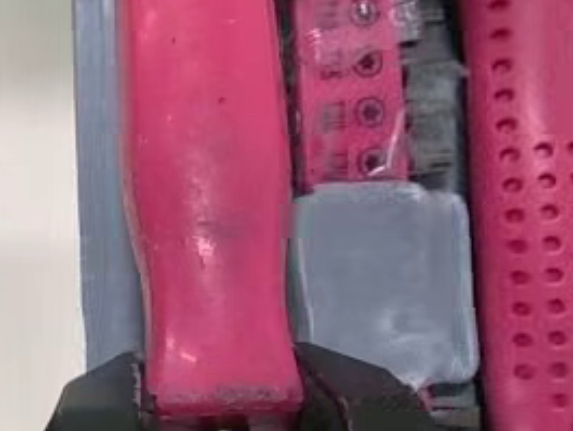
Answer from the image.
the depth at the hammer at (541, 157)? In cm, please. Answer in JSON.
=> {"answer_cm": 13.0}
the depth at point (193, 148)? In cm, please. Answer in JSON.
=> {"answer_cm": 9.5}
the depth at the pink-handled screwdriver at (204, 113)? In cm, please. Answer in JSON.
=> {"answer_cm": 9.6}
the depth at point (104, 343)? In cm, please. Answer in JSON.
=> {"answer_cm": 11.0}
